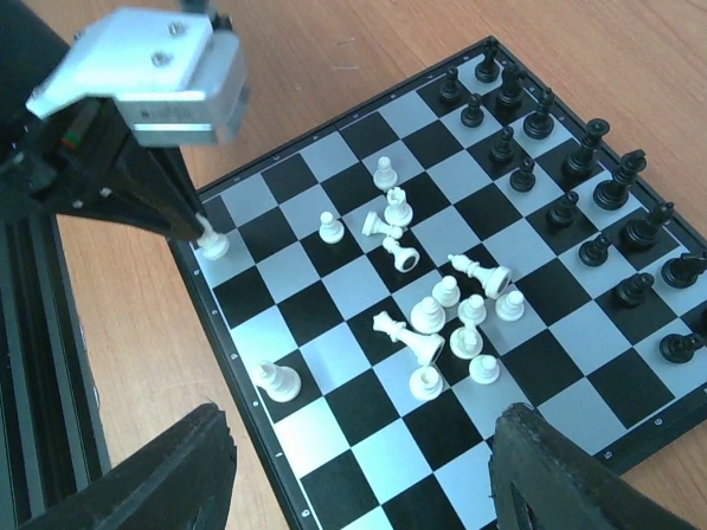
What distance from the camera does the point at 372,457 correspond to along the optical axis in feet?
0.802

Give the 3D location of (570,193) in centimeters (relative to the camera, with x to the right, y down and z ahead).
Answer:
(12.4, -4.1, 26.4)

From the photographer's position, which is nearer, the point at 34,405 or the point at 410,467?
the point at 410,467

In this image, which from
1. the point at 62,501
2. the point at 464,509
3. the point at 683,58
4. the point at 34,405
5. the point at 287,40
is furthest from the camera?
the point at 287,40

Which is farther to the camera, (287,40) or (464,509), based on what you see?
(287,40)

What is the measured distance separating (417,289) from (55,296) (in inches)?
10.15

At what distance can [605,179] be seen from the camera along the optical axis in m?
0.290

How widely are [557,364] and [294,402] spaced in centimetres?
14.6

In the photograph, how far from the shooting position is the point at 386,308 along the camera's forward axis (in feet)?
0.902

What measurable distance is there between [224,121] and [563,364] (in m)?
0.210

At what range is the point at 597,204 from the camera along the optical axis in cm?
28.3

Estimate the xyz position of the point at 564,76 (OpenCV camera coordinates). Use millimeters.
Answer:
(159, -142, 346)

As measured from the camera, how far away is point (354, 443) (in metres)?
0.248

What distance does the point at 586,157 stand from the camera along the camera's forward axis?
283 mm

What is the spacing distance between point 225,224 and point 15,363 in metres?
0.172

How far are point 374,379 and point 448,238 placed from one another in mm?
97

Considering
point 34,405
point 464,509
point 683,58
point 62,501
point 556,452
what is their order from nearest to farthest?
point 556,452
point 464,509
point 62,501
point 34,405
point 683,58

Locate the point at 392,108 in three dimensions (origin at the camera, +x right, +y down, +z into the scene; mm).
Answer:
(28, -113, 335)

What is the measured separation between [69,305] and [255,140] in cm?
18.0

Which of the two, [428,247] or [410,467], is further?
[428,247]

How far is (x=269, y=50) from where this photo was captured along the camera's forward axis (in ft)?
1.301

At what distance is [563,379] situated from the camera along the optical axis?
24.7 centimetres

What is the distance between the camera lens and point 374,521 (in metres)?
0.233
